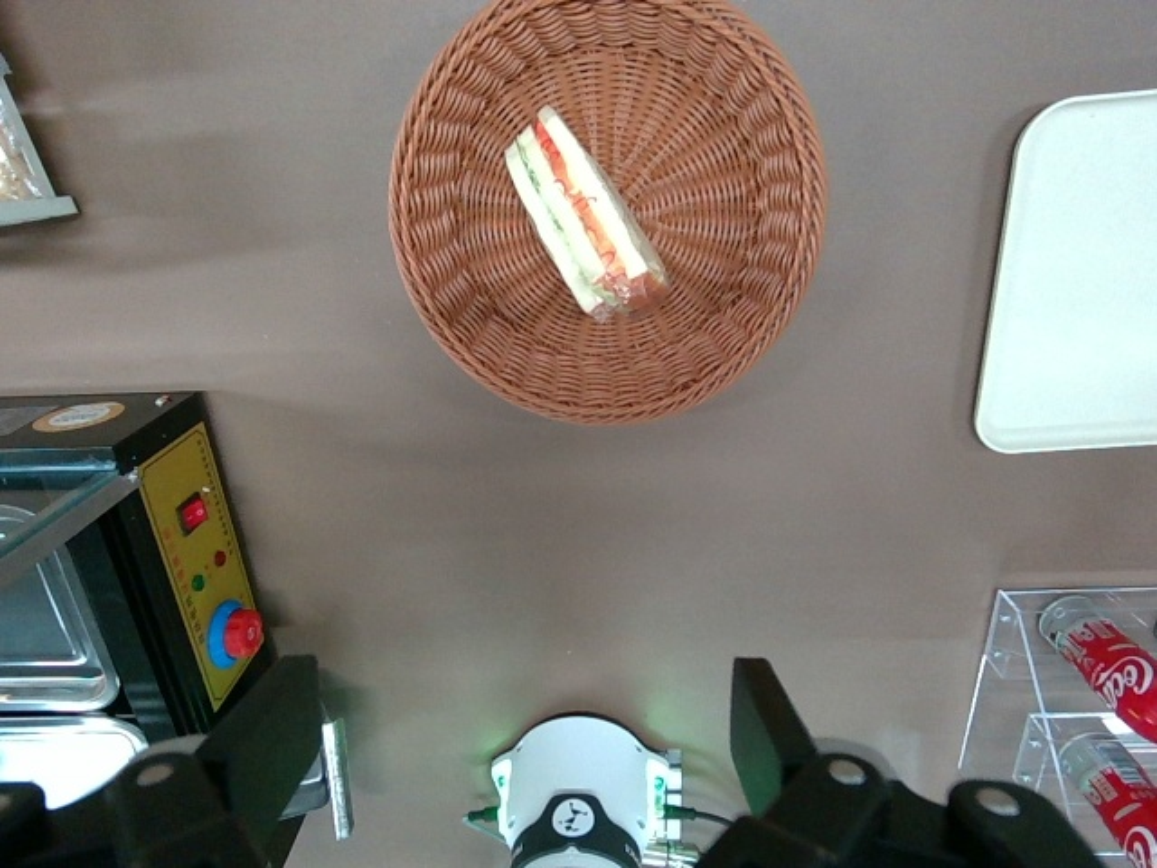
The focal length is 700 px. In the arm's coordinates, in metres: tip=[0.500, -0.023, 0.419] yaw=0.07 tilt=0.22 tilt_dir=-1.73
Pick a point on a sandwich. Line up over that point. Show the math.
Sandwich: at (583, 214)
Going straight down, the gripper lands at: (590, 313)
Error right in the image ≈ -0.002 m
Error up in the image ≈ 0.078 m
Image right, in the arm's axes = (cos(yaw), sin(yaw)) = (cos(0.07), sin(0.07)) = (0.998, 0.070)
Image up, in the arm's axes = (-sin(yaw), cos(yaw)) = (-0.070, 0.998)
Move = error right × image right + error up × image up = -0.002 × (0.998, 0.070) + 0.078 × (-0.070, 0.998) = (-0.007, 0.078) m
New position = tip + move = (0.500, -0.023) + (-0.007, 0.078) = (0.493, 0.055) m
Distance to move = √((-0.007)² + 0.078²) = 0.078 m
Lined up before moving (within 0.02 m)? 0.078 ≥ 0.02, so no
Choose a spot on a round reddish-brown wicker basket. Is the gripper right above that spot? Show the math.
Round reddish-brown wicker basket: at (470, 344)
Going straight down, the gripper lands at: (590, 313)
Error right in the image ≈ -0.087 m
Error up in the image ≈ -0.017 m
Image right, in the arm's axes = (cos(yaw), sin(yaw)) = (cos(0.07), sin(0.07)) = (0.998, 0.070)
Image up, in the arm's axes = (-sin(yaw), cos(yaw)) = (-0.070, 0.998)
Move = error right × image right + error up × image up = -0.087 × (0.998, 0.070) + (-0.017) × (-0.070, 0.998) = (-0.086, -0.023) m
New position = tip + move = (0.500, -0.023) + (-0.086, -0.023) = (0.414, -0.046) m
Distance to move = √((-0.086)² + (-0.023)²) = 0.089 m
Lined up (within 0.02 m)? 0.089 ≥ 0.02, so no
